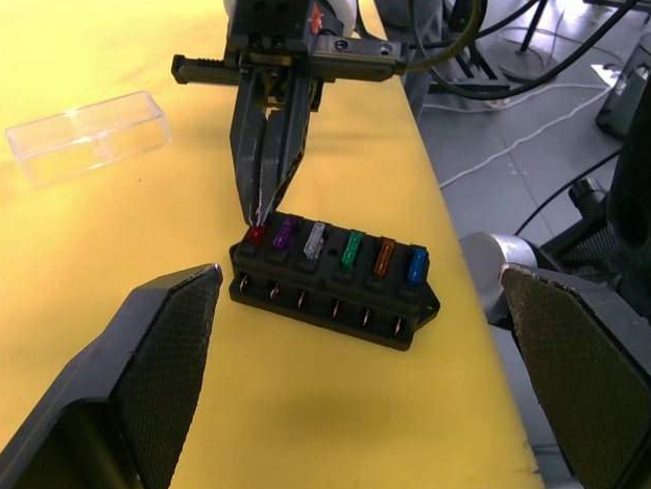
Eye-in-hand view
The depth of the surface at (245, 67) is 7.6 inches.
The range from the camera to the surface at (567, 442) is 3.0 inches.
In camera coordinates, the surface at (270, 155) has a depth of 7.4 inches.
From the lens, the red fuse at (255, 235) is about 7.6 inches away.
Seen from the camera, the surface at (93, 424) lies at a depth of 2.2 inches.
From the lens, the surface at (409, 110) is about 13.3 inches away.
